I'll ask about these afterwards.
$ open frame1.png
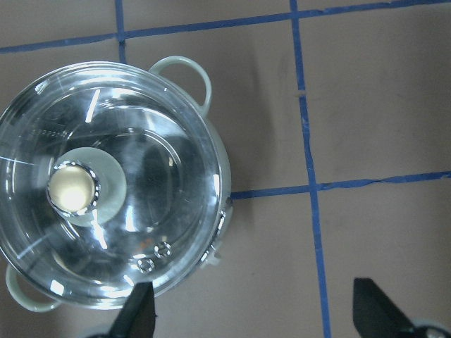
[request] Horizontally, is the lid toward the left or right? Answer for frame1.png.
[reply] left
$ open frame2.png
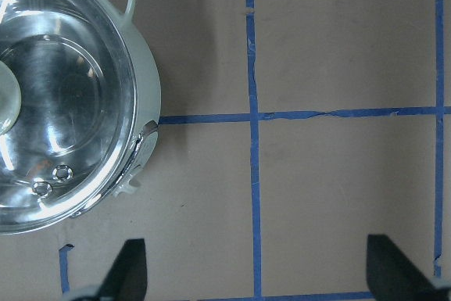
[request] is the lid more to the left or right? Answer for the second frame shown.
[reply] left
